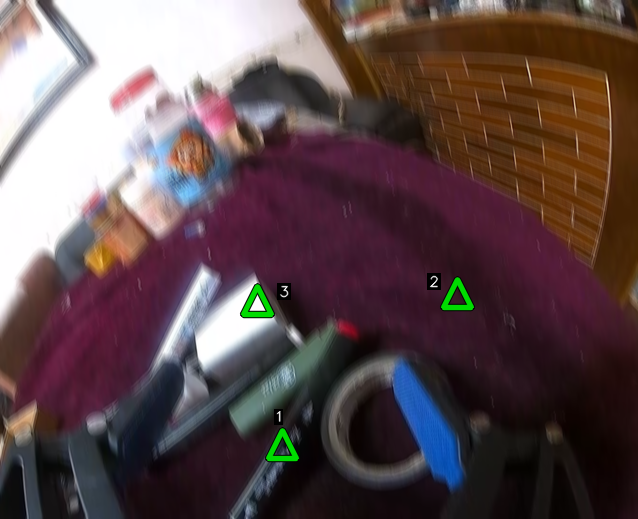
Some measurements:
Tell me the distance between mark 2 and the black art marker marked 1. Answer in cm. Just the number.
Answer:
11.4
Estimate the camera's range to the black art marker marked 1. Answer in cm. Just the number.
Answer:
10.9
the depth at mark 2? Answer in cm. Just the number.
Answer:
14.4
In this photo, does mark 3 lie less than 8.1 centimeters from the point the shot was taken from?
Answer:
no
